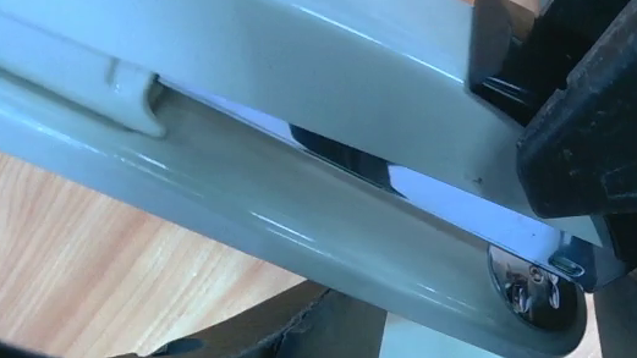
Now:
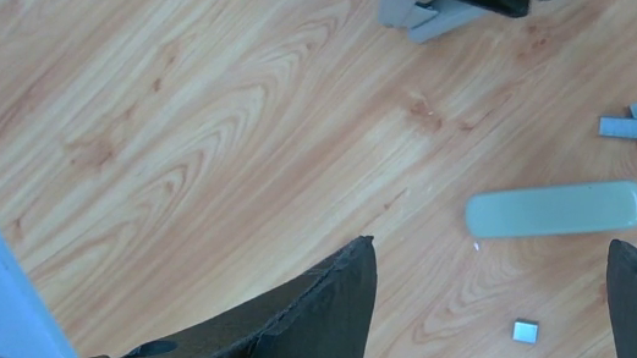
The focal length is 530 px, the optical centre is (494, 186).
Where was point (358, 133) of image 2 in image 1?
[126, 262]
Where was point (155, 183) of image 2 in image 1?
out of view
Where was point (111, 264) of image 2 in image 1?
out of view
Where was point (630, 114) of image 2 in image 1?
hidden
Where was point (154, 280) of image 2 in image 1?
out of view
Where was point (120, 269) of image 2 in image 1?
out of view
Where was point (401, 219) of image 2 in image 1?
out of view
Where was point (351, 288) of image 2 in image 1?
on the gripper
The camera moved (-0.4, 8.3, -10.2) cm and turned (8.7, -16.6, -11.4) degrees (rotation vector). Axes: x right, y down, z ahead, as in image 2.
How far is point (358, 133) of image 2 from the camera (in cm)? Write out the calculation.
Match in image 1: (126, 262)
Lens distortion: small
With the camera's turn undone = (126, 262) rotated by (-8.7, 16.6, 11.4) degrees = (300, 277)
Parallax in y = 277 − 133 = 144 px
Pixels from centre = 277 − 186 = 91 px
Depth = (focal length × move down − pixels from centre × move ahead) ÷ parallax = (530 × 8.3 − 91 × (-10.2)) ÷ 144 = (4399 − (-928.2)) ÷ 144 = 5327.2 ÷ 144 = 37.0 cm
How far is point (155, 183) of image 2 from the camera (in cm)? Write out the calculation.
Match in image 1: out of view, so can't triangulate
Depth ≈ 39.2 cm
